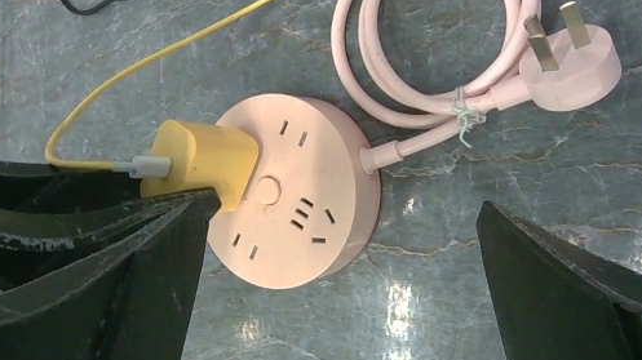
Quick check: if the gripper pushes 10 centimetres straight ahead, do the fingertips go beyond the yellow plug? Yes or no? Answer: Yes
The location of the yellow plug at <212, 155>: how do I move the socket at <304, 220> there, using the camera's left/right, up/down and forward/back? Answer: Left by 4.0 centimetres, up by 3.2 centimetres, back by 1.7 centimetres
